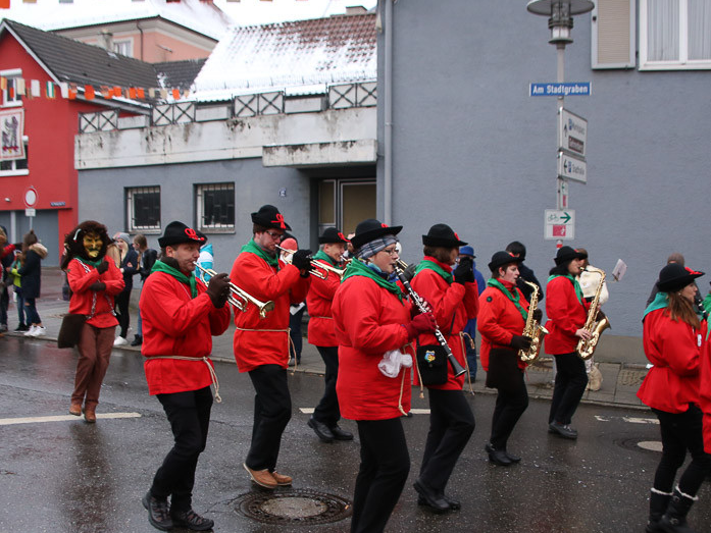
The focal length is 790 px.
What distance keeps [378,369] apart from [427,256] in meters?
1.41

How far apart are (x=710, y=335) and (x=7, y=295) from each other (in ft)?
44.4

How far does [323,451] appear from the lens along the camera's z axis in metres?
6.92

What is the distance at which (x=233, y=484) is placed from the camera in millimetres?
5904

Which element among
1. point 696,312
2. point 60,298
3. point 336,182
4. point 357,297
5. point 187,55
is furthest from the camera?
point 187,55

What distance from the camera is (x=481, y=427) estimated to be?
316 inches

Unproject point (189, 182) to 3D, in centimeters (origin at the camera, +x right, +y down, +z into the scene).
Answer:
(-391, -197, 1868)

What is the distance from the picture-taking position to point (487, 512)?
17.7ft

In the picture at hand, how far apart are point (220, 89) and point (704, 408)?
1872cm

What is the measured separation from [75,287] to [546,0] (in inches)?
249

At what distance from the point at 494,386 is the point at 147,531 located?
3.04 m

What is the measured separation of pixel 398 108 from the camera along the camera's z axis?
48.3 ft

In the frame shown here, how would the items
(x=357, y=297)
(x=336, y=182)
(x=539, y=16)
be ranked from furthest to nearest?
(x=336, y=182)
(x=539, y=16)
(x=357, y=297)

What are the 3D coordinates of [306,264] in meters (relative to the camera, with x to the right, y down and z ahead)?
(-0.34, -0.01, 5.43)

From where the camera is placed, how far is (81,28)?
5007 centimetres

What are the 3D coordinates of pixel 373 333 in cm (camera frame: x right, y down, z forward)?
(10, 36, 417)

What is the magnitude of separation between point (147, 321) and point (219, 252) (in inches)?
525

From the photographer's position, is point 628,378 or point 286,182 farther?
point 286,182

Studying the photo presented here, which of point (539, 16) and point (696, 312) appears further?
point (539, 16)

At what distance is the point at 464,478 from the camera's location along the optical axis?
20.2ft

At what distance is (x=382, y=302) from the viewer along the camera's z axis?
4354 millimetres

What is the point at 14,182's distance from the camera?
2921 centimetres
